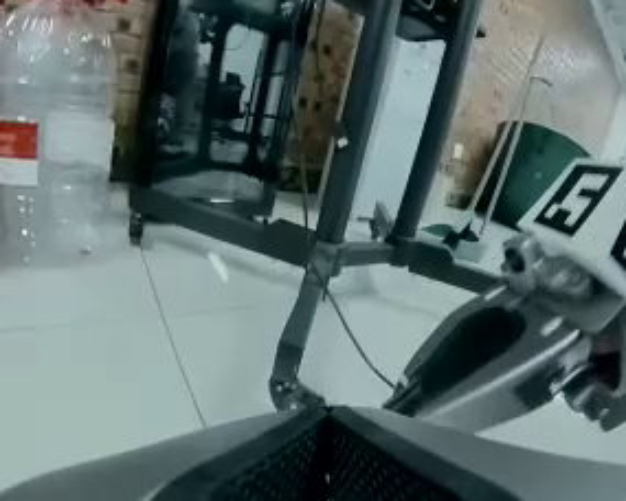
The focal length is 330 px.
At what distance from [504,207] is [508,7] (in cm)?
126.8

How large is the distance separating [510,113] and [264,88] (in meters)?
1.987

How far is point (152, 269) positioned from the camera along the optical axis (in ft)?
1.888

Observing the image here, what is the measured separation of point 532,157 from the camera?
1.831m

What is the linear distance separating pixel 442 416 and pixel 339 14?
1.347 metres

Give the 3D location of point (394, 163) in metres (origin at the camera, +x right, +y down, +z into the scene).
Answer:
(0.310, -0.332, 1.226)

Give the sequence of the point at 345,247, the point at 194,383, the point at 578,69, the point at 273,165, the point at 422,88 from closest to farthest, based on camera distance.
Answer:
the point at 194,383 < the point at 345,247 < the point at 273,165 < the point at 422,88 < the point at 578,69

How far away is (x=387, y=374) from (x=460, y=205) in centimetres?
185.1

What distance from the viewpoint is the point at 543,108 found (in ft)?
7.326

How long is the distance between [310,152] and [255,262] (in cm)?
71.3

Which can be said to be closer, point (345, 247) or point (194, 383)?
point (194, 383)

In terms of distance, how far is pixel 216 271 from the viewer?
63.1 centimetres

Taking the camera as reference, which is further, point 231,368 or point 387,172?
point 387,172

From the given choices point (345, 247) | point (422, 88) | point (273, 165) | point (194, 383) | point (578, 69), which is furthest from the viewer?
point (578, 69)

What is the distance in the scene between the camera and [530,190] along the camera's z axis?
1894 millimetres

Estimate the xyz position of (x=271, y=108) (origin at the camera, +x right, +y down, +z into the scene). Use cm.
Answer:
(-10.6, -35.9, 80.0)

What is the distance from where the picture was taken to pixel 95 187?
0.556 metres

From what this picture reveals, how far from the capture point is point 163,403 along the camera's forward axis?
32.7cm

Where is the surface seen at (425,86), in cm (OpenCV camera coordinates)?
(42.1, -61.8, 114.3)

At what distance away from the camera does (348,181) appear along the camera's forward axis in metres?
0.508

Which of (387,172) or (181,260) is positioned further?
(387,172)

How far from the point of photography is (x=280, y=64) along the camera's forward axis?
0.763 meters

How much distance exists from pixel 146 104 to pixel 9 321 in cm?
51.7
